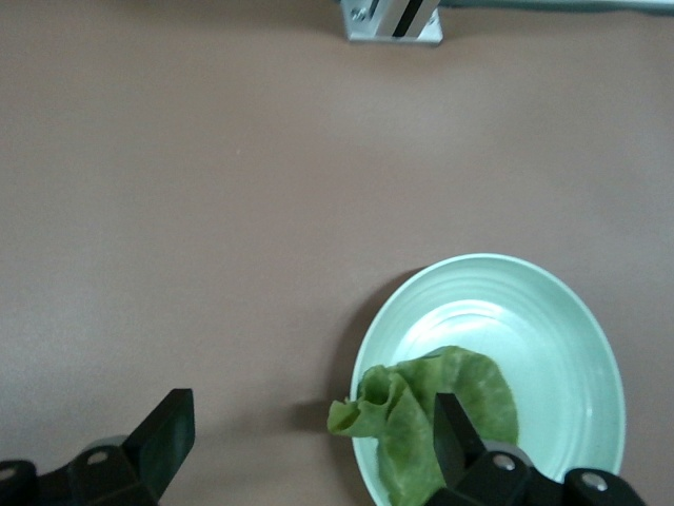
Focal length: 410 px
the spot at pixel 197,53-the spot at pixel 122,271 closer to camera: The spot at pixel 122,271
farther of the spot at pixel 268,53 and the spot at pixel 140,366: The spot at pixel 268,53
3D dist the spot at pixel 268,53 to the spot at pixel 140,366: 23 cm
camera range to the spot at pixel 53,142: 26 cm
